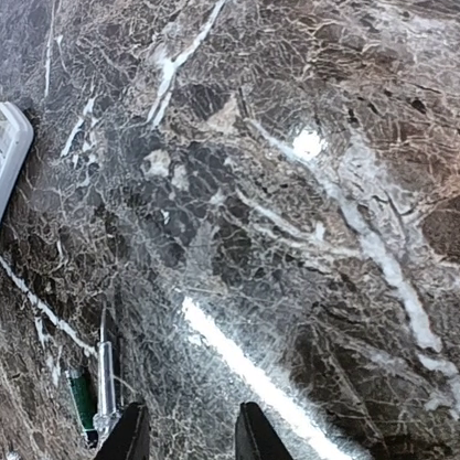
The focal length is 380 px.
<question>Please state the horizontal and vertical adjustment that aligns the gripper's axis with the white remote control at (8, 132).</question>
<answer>Move 12.5 cm left and 4.6 cm up.</answer>
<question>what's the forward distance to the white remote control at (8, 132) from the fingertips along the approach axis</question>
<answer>17.2 cm from the fingertips.</answer>
